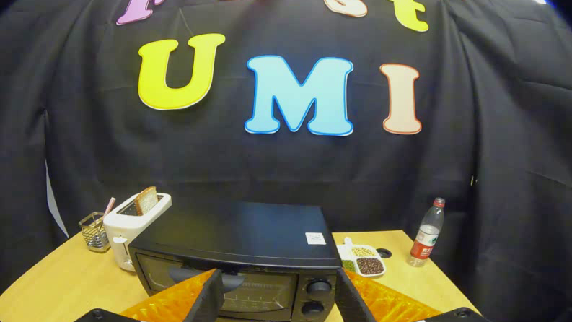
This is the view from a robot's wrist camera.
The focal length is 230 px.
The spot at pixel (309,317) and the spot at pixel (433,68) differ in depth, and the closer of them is the spot at pixel (309,317).
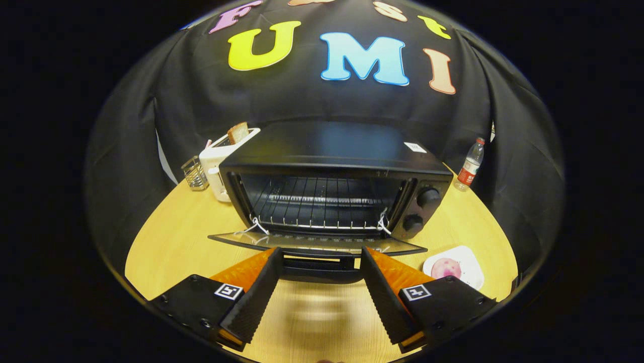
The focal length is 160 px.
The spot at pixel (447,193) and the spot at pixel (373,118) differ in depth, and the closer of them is the spot at pixel (447,193).
